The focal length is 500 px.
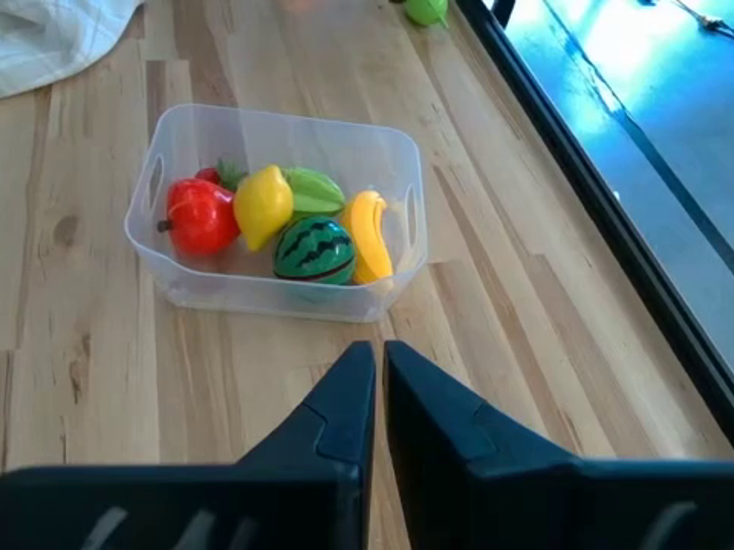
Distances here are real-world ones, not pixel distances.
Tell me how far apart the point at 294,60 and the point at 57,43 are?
0.806 ft

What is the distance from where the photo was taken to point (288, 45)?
0.589 meters

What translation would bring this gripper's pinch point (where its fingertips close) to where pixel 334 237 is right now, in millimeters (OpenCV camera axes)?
(-28, -46, 246)

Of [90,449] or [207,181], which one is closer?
[90,449]

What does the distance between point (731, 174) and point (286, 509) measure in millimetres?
2968

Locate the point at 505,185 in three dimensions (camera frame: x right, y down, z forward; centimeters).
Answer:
(13.9, -9.1, 51.3)

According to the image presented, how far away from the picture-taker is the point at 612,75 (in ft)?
9.042

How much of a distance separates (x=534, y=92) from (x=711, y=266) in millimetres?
1902

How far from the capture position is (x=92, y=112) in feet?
1.526

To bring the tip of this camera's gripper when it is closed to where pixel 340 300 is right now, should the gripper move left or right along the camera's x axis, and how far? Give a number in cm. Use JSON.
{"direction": "left", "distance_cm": 2.4}

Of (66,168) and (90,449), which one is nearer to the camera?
(90,449)

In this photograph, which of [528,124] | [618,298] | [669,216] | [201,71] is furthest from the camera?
[669,216]

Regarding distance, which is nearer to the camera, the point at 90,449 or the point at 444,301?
the point at 90,449

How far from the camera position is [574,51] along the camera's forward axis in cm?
289.4

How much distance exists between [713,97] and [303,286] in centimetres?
325.3

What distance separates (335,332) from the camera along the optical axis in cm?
38.0

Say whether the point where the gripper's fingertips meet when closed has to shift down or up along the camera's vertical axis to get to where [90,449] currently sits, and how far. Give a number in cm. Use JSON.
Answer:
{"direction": "down", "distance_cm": 9.1}

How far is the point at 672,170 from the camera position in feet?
7.737

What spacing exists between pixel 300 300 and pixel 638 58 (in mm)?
3254

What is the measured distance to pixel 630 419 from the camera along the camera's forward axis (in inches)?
15.17

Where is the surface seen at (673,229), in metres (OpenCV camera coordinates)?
(1.282, -0.190, 2.156)

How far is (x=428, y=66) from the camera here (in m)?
0.613

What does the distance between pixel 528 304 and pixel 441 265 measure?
8.0 cm

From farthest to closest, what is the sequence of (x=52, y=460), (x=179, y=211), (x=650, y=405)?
(x=650, y=405)
(x=179, y=211)
(x=52, y=460)

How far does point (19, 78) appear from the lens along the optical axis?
45.0 cm

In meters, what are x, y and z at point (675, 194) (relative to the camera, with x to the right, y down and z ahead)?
(1.367, -0.358, 2.288)

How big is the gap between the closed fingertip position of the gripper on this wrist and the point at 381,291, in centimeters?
24.2
